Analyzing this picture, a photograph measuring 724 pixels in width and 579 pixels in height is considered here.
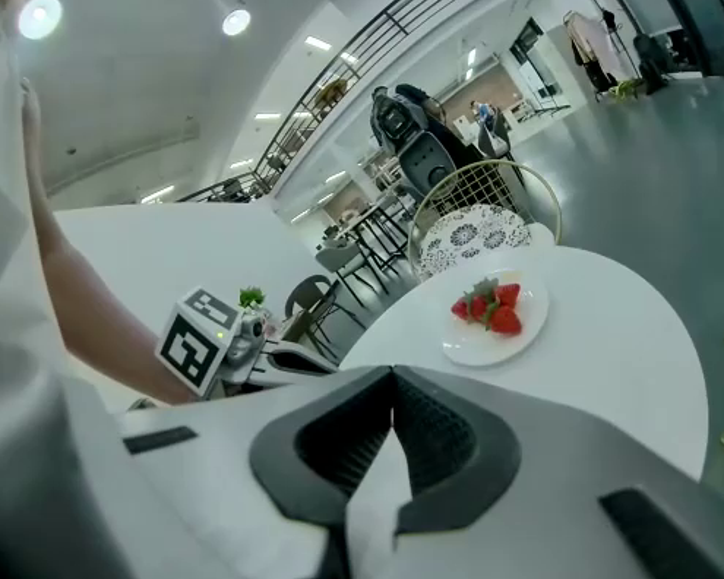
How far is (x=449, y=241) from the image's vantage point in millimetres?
772

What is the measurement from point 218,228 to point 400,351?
11.956ft

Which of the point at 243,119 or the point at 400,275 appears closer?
the point at 400,275

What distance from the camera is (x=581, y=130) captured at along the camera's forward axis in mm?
1580

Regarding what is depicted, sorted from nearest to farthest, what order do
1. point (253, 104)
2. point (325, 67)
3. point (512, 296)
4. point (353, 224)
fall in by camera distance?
point (512, 296)
point (353, 224)
point (325, 67)
point (253, 104)

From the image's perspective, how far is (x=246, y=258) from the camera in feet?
10.337

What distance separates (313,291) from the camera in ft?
7.699

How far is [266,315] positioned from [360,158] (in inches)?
175.68

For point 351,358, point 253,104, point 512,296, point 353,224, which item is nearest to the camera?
point 512,296

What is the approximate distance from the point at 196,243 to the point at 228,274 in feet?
2.063

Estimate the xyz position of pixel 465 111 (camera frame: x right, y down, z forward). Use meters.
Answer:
(2.206, -3.936, 3.606)

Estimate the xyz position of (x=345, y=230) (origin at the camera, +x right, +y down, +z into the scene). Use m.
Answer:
(-0.222, -0.770, 2.833)

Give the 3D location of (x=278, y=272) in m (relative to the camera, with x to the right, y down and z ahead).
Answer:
(-1.306, -0.245, 3.415)

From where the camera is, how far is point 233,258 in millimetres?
3002

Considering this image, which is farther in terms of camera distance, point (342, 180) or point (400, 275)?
point (342, 180)

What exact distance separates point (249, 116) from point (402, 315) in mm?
6104

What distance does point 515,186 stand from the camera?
1.752 m

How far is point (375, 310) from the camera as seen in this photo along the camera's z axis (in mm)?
2308

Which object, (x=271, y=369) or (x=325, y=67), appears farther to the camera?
(x=325, y=67)

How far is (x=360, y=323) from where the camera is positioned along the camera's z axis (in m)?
2.259

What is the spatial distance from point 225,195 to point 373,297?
495.3cm

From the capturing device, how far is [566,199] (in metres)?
1.207

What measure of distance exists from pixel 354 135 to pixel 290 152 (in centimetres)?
186.6
